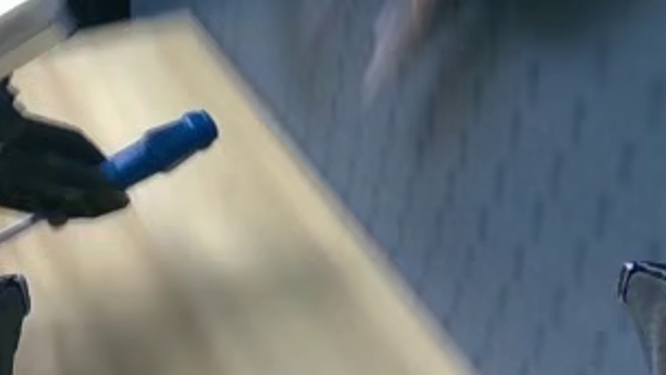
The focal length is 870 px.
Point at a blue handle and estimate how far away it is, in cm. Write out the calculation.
Location: (167, 143)
Edges: (108, 175), (214, 123)
Size in the image = sqrt((214 - 108)^2 + (175 - 123)^2) = 118 px
Real size: about 5.2 cm
Distance from the camera = focal length * real size / size in the image = 870 * 5.2 / 118 = 38.3 cm
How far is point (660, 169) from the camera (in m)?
0.267
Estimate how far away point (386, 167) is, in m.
0.426
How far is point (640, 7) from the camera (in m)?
0.257
